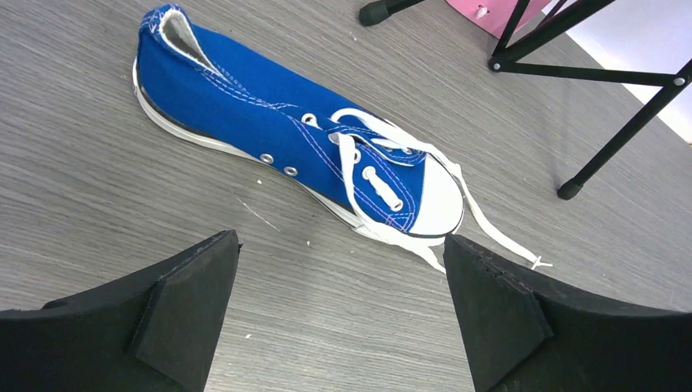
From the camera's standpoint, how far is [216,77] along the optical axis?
185mm

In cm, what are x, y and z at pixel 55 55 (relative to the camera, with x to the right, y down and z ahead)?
(-16.9, -8.3, 20.3)

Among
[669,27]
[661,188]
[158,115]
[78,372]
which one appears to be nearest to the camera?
[78,372]

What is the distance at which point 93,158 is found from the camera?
0.665 feet

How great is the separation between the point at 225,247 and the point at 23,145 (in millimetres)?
147

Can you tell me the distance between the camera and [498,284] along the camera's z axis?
9.7cm

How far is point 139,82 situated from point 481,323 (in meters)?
0.210

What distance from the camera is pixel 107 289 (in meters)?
0.087

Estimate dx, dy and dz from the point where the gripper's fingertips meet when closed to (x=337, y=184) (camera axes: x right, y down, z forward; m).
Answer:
(-0.002, -0.027, 0.076)

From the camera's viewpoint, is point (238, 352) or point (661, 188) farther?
point (661, 188)

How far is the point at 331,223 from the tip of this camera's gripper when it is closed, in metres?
0.119

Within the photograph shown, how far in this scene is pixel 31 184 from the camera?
7.36 inches

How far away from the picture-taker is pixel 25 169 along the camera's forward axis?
0.187 metres

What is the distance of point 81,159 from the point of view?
20.0 centimetres

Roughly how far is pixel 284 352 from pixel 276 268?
0.182ft

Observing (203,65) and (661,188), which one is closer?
(203,65)

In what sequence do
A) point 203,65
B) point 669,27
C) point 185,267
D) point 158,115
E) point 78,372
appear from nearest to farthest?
point 78,372 → point 185,267 → point 203,65 → point 158,115 → point 669,27

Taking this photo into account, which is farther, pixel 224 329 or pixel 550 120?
pixel 550 120

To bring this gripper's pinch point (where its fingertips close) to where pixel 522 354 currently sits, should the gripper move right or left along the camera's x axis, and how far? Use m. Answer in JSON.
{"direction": "right", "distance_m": 0.046}

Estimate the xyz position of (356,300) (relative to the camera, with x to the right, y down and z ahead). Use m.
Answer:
(0.008, 0.078, 0.266)

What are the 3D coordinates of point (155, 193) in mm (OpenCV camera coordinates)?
(-117, -2, 215)

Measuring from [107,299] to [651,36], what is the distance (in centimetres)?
69.5

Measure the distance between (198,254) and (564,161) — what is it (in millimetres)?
465

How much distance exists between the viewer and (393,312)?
0.280 m

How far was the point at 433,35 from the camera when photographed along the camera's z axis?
0.367m

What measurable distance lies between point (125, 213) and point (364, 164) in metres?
0.146

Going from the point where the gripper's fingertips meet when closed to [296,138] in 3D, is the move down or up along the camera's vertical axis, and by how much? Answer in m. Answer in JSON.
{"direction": "up", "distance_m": 0.052}
